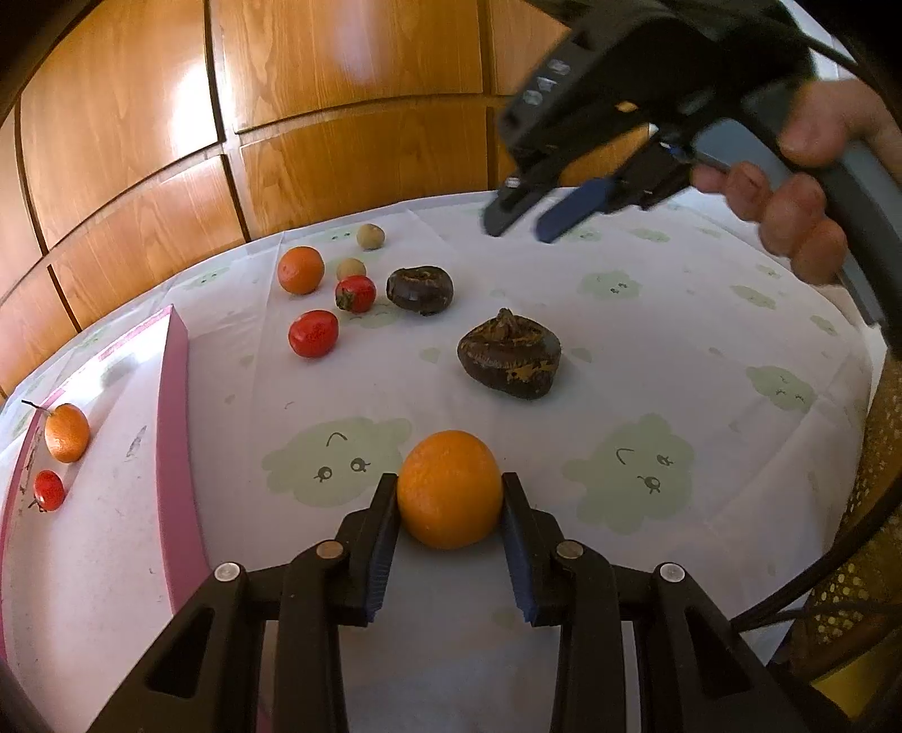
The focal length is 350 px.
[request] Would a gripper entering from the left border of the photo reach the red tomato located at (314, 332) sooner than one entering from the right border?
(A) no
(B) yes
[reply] B
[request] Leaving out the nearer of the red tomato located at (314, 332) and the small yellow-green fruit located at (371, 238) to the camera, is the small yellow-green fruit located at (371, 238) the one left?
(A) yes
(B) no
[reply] A
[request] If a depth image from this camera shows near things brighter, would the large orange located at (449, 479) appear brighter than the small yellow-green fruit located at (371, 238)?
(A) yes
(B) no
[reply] A
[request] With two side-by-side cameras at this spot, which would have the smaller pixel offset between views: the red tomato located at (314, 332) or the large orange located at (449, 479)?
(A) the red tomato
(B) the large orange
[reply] A
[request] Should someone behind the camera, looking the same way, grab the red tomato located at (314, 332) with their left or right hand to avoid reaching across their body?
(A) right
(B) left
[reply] B
